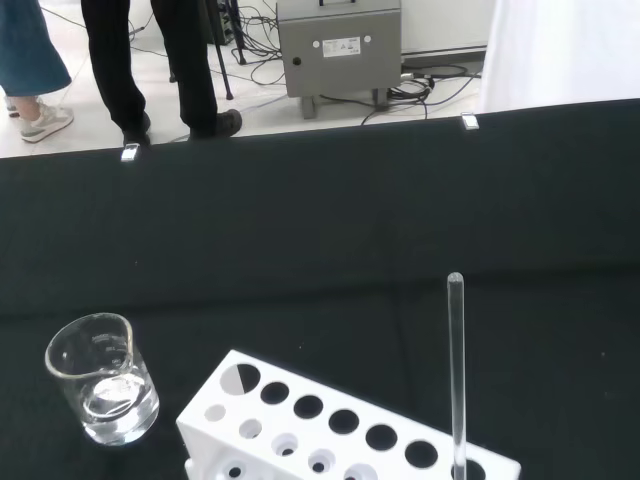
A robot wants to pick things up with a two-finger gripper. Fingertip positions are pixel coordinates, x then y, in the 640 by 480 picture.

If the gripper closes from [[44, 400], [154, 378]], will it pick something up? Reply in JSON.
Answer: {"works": true}

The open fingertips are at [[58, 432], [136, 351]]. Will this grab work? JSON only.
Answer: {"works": false, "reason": "finger_hits_object"}

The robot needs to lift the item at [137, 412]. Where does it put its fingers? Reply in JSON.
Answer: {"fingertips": [[45, 393], [151, 340]]}

